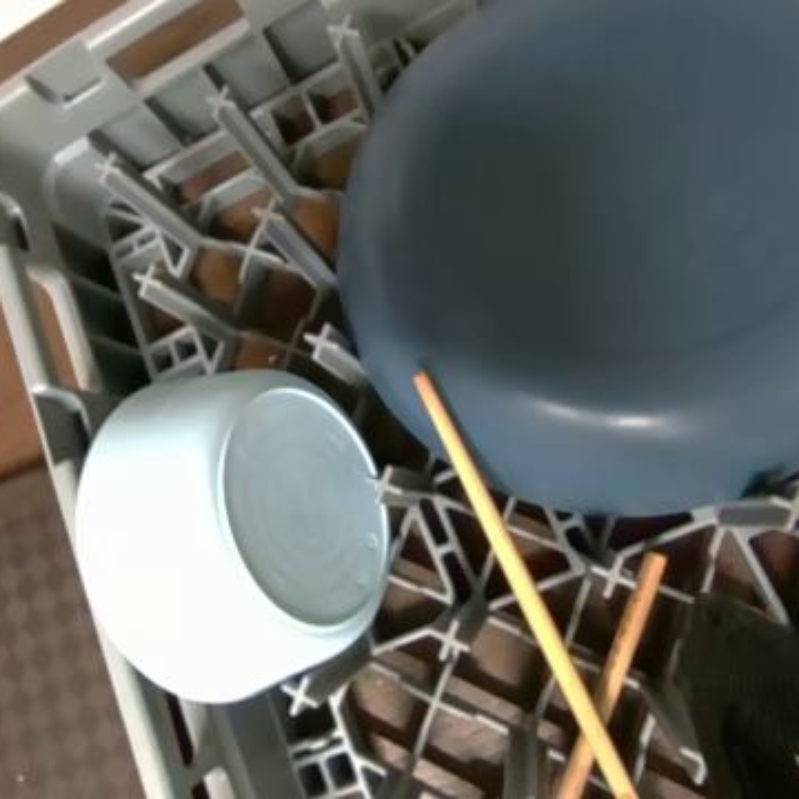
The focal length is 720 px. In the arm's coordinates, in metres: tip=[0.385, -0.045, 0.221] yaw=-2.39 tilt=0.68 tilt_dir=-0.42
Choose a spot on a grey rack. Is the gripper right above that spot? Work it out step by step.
Grey rack: at (92, 209)
Where the gripper would land: (473, 578)
Offset right in the picture ≈ -0.182 m
Offset up in the picture ≈ 0.178 m
Picture right, in the arm's axes = (cos(yaw), sin(yaw)) = (cos(-2.39), sin(-2.39)) = (-0.731, -0.683)
Picture up, in the arm's axes = (-sin(yaw), cos(yaw)) = (0.683, -0.731)
Move = offset right · picture right + offset up · picture up = -0.182 · (-0.731, -0.683) + 0.178 · (0.683, -0.731) = (0.255, -0.006) m
Goal = tip + move = (0.385, -0.045) + (0.255, -0.006) = (0.640, -0.051) m
Distance to move = √(0.255² + (-0.006)²) = 0.255 m
Lined up (within 0.02 m)? 0.255 ≥ 0.02, so no
